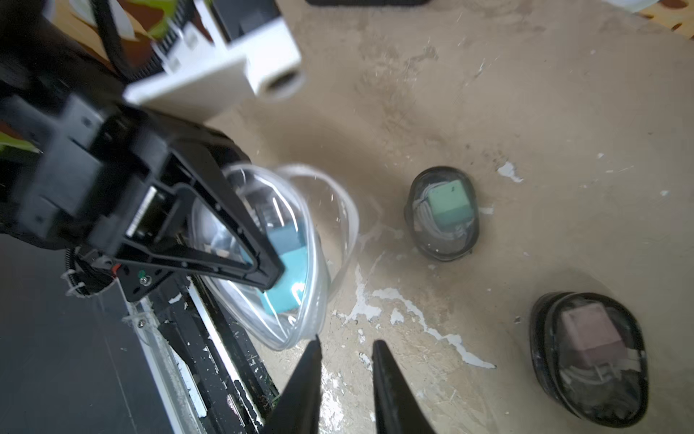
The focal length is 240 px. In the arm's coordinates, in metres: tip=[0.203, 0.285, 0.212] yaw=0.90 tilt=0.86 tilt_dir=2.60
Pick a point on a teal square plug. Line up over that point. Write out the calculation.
Teal square plug: at (289, 285)
Spot straight below the gripper: (371, 334)
Error right in the picture: about -0.038 m
Error up in the picture: about 0.029 m
Picture right, in the arm's axes = (cos(yaw), sin(yaw)) = (cos(0.90), sin(0.90)) = (0.622, 0.783)
Picture up, in the arm's axes = (-sin(yaw), cos(yaw)) = (-0.783, 0.622)
Move = error right * picture right + error up * picture up = -0.038 * (0.622, 0.783) + 0.029 * (-0.783, 0.622) = (-0.046, -0.012) m
Target = tip + move = (0.203, 0.285) + (-0.046, -0.012) = (0.157, 0.273) m
Distance to move = sqrt((-0.046)^2 + (-0.012)^2) = 0.048 m
Lined up before the move (within 0.02 m)? 0.048 >= 0.02, so no
